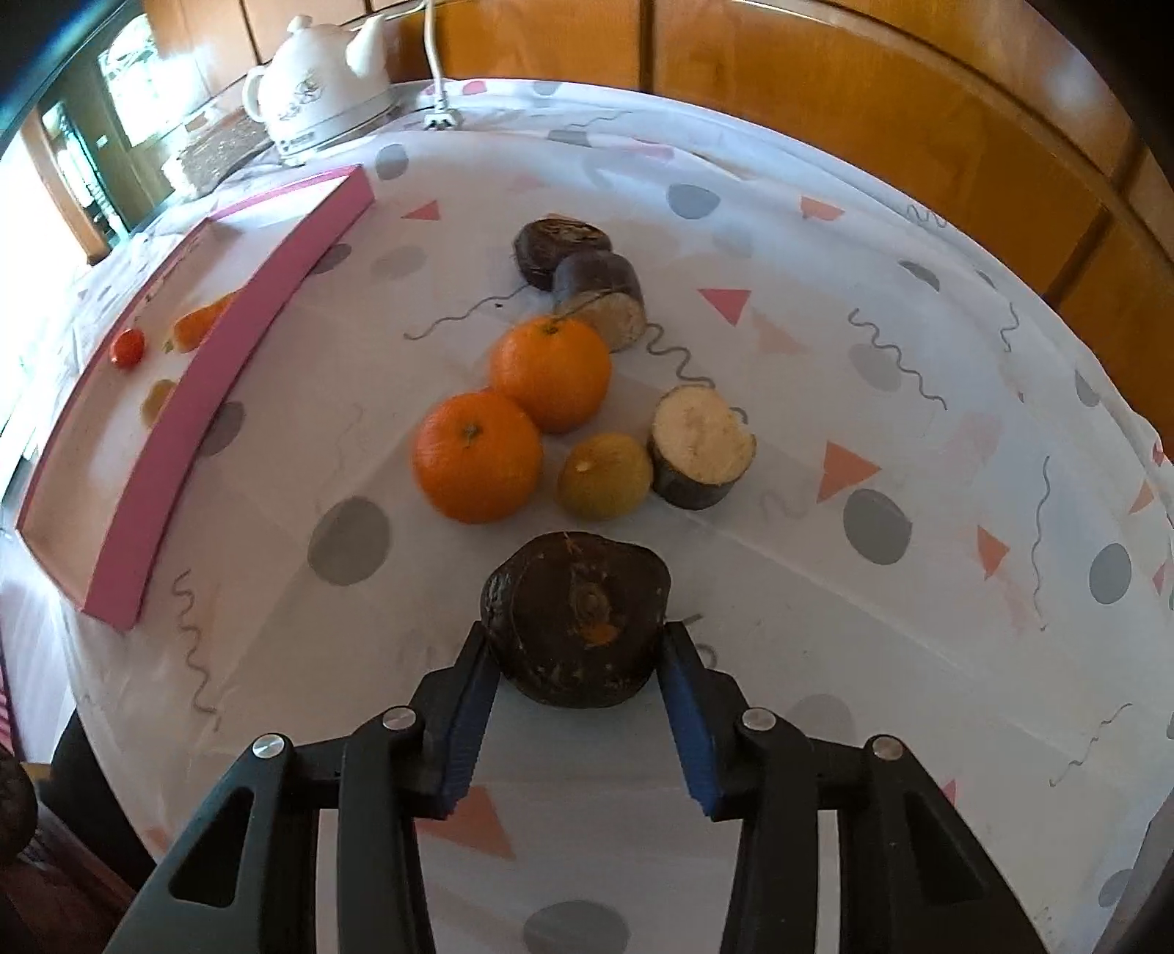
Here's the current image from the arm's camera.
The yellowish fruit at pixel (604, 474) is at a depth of 13.0 cm.
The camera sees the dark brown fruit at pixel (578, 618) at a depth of 10.5 cm.
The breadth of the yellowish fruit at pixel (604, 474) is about 2.8 cm.
